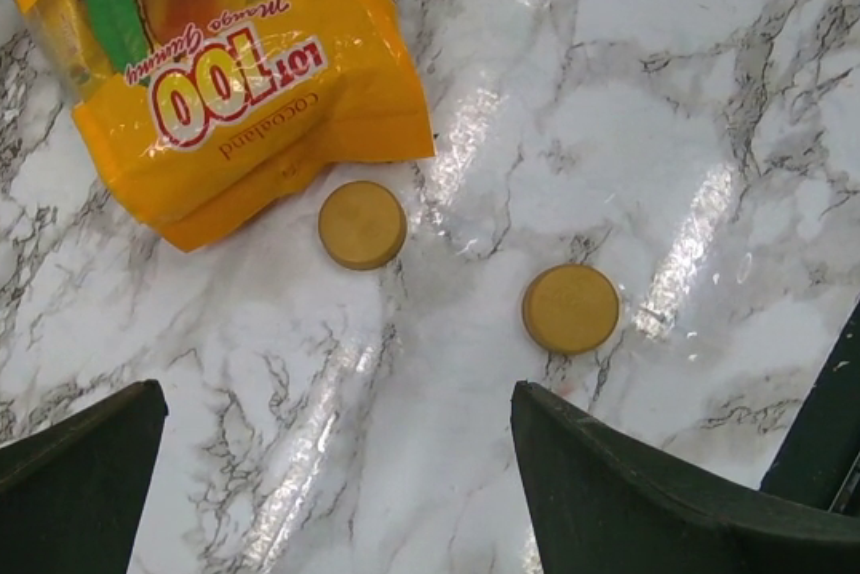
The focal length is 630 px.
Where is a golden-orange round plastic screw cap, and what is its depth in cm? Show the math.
Location: (571, 302)
Edge pixels: (523, 309), (619, 309)
Span in pixels = 619 - 523 = 96 px
Real span: about 4.0 cm
Depth = focal length * real span / span in pixels = 630 * 4.0 / 96 = 26.2 cm
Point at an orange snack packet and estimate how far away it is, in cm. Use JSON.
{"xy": [234, 61], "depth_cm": 23.1}
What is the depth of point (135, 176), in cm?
23.7
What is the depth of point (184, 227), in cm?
26.8
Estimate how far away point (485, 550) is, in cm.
27.8
